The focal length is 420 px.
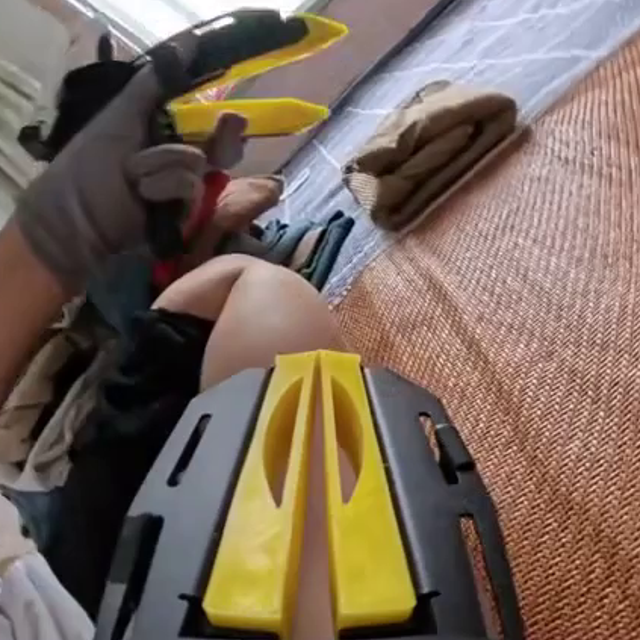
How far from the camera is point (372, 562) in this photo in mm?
63

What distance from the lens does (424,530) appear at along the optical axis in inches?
2.65

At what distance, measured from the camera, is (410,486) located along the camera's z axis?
76 mm

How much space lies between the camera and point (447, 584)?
58 millimetres

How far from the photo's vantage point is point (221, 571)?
0.200 ft

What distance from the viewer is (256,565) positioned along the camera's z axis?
0.062 meters
